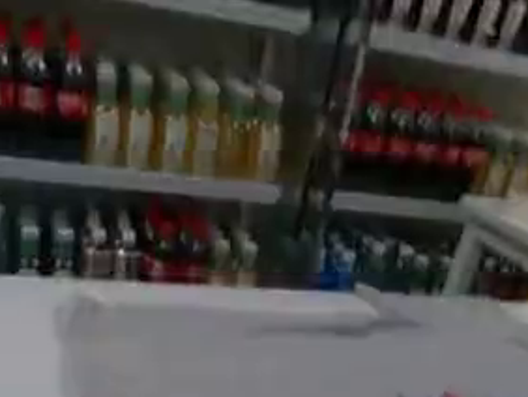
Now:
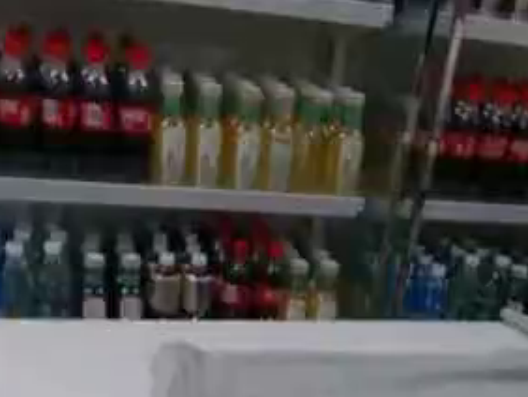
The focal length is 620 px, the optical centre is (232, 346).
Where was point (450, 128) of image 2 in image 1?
[360, 127]
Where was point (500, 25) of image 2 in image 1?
[405, 38]
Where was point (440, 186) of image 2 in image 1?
[350, 180]
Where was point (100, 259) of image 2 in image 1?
[35, 232]
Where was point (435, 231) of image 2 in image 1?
[347, 221]
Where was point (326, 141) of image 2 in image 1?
[248, 133]
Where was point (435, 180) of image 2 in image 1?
[345, 175]
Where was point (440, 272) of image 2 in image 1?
[350, 258]
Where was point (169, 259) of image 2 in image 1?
[101, 234]
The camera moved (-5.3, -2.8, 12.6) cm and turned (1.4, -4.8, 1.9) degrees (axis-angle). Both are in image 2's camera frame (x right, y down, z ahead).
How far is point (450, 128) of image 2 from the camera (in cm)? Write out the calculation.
Same point in image 1: (360, 127)
Lens distortion: small
With the camera's turn undone = (360, 127) rotated by (-1.4, 4.8, -1.9) degrees = (407, 135)
Disparity in x = 407 - 450 = -43 px
Pixels from centre = 407 - 232 = 175 px
Depth = (focal length * move right - pixels from centre * move ahead) / disparity = (620 * (-5.3) - 175 * 12.6) / (-43) = (-3286 - 2205) / (-43) = -5491 / (-43) = 127.7 cm
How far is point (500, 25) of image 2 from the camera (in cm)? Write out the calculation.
Same point in image 1: (405, 38)
Lens distortion: small
With the camera's turn undone = (405, 38) rotated by (-1.4, 4.8, -1.9) degrees = (450, 42)
Disparity in x = 450 - 500 = -50 px
Pixels from centre = 450 - 232 = 218 px
Depth = (focal length * move right - pixels from centre * move ahead) / disparity = (620 * (-5.3) - 218 * 12.6) / (-50) = (-3286 - 2746.8) / (-50) = -6032.8 / (-50) = 120.7 cm
